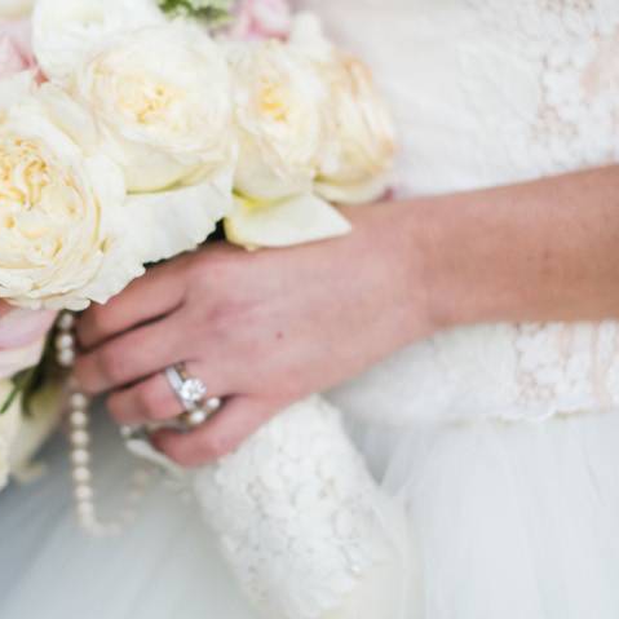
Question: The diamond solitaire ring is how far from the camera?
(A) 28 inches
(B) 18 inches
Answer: (B) 18 inches

